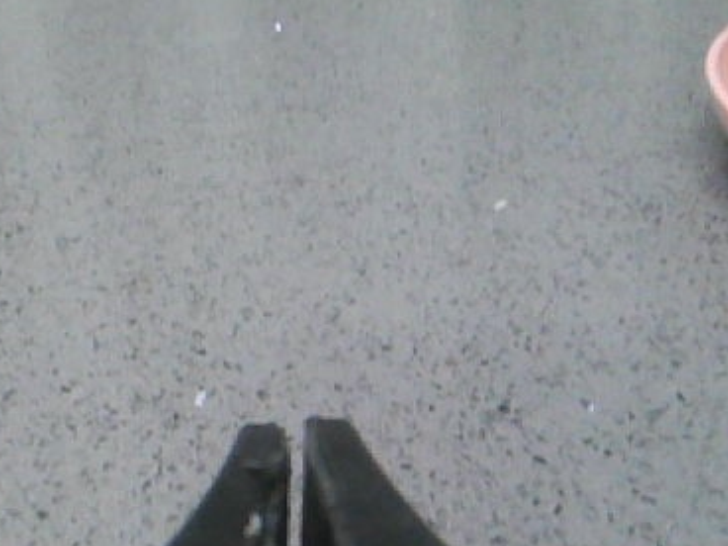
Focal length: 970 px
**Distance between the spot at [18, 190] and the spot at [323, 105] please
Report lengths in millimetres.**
Approximately 120 millimetres.

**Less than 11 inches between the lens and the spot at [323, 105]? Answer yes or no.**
No.

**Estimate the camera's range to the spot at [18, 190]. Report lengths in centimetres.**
Approximately 32 centimetres.

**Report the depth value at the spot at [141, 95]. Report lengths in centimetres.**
Approximately 39 centimetres.

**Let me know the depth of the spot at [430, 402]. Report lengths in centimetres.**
Approximately 22 centimetres.

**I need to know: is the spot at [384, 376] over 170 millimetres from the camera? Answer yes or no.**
Yes.

